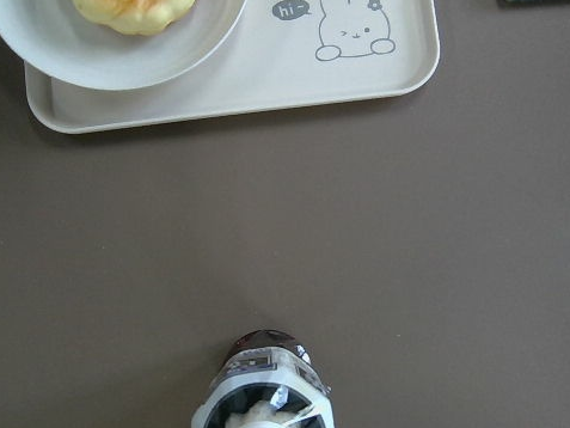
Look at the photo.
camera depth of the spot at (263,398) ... 22.4 cm
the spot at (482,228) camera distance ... 41.0 cm
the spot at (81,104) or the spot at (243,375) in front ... The spot at (243,375)
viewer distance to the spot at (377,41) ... 42.5 cm
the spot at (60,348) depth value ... 39.5 cm
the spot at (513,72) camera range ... 42.5 cm
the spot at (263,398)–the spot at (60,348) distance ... 23.3 cm
